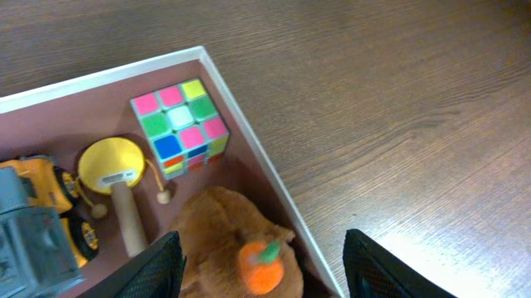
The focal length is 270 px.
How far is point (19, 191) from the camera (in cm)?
15.5
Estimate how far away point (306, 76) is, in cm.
32.4
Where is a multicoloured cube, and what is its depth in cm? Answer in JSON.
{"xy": [183, 125], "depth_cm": 20.3}
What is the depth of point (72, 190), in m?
0.20
